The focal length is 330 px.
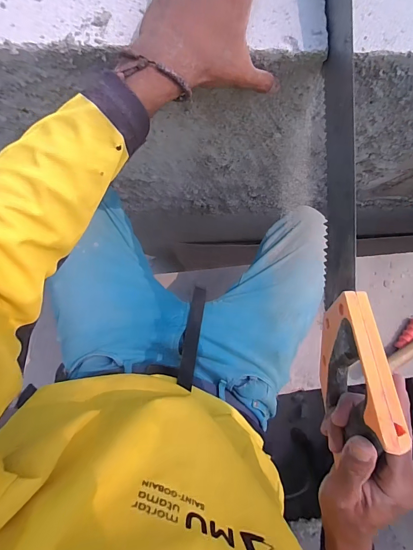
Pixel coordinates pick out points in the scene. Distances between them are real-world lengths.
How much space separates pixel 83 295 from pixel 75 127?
36.5 centimetres

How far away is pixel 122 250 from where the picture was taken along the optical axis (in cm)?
60.6

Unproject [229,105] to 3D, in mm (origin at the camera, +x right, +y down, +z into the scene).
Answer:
(30, -213, 390)

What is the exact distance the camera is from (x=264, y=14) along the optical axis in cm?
28.7

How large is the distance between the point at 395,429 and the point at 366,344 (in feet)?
0.20

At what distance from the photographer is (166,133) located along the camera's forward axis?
462 millimetres

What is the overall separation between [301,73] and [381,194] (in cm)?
67.4

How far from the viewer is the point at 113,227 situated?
24.16 inches

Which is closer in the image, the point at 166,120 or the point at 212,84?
the point at 212,84

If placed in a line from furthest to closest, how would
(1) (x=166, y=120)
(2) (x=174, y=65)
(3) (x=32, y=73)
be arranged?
(1) (x=166, y=120), (3) (x=32, y=73), (2) (x=174, y=65)

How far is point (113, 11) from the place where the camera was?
0.965 feet

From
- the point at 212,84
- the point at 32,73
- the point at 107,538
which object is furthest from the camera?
the point at 32,73

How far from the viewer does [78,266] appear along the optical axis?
1.894 feet

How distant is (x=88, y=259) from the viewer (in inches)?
22.89

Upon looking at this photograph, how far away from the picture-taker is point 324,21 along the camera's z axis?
28.5cm

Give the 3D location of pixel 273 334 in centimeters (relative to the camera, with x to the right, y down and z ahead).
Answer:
(11.7, 9.7, 55.1)

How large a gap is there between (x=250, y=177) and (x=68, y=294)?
412 millimetres

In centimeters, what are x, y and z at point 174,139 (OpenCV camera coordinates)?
(-4.6, -20.7, 48.6)

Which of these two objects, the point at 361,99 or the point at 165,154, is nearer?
the point at 361,99

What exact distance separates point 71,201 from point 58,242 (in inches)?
1.53

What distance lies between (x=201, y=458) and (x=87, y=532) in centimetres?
13.3

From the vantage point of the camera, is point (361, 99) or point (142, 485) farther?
point (361, 99)

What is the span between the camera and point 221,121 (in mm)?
430
